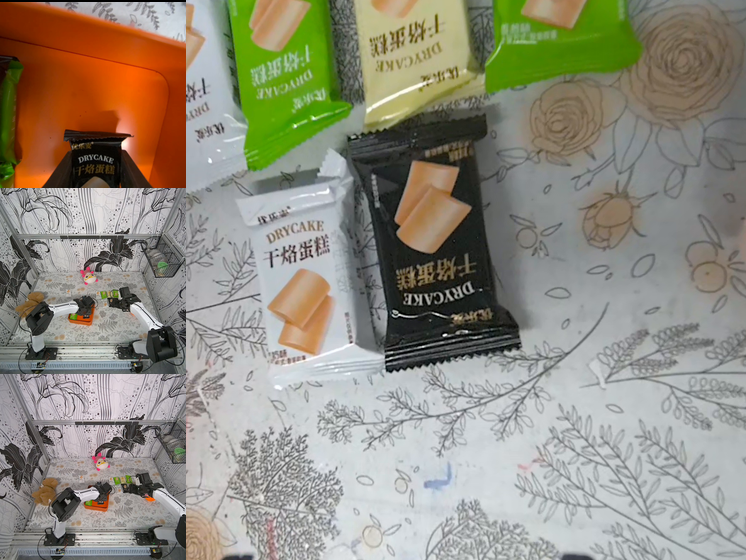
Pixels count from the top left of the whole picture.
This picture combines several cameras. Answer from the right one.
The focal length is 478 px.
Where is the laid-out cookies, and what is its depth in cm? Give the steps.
Location: (313, 266)
Opposite edges: (294, 188), (327, 375)
Size in the image = √((327 − 294)² + (375 − 188)²) = 190 px
Physical size ≈ 7.4 cm
Depth = focal length × physical size / size in the image = 478 × 7.4 / 190 = 18.6 cm
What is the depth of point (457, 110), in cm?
19.2
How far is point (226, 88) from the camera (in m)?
0.212
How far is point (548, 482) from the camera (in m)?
0.183
